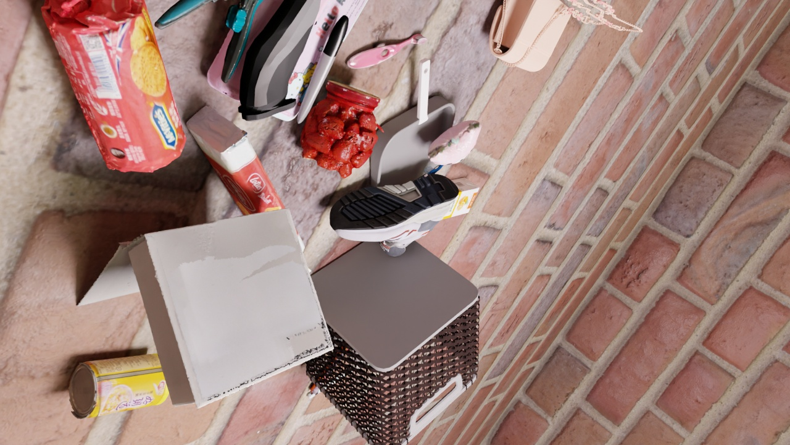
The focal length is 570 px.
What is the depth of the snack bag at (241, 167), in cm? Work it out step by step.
Edge pixels: (203, 107), (269, 211)
Actual size ≈ 14.8 cm
Size in pixels = √((269 − 203)² + (211 − 107)²) = 123 px
Depth = focal length × actual size ÷ size in pixels = 570 × 14.8 ÷ 123 = 68.6 cm
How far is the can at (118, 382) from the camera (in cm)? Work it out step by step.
Edge pixels: (69, 394), (163, 376)
Actual size ≈ 12.2 cm
Size in pixels = √((163 − 69)² + (394 − 376)²) = 96 px
Depth = focal length × actual size ÷ size in pixels = 570 × 12.2 ÷ 96 = 72.4 cm
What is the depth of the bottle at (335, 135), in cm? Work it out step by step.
Edge pixels: (359, 90), (324, 168)
Actual size ≈ 11.0 cm
Size in pixels = √((359 − 324)² + (168 − 90)²) = 85 px
Depth = focal length × actual size ÷ size in pixels = 570 × 11.0 ÷ 85 = 73.8 cm
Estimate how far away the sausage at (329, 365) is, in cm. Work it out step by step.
Edge pixels: (344, 341), (309, 397)
Actual size ≈ 13.4 cm
Size in pixels = √((344 − 309)² + (397 − 341)²) = 66 px
Depth = focal length × actual size ÷ size in pixels = 570 × 13.4 ÷ 66 = 115.7 cm
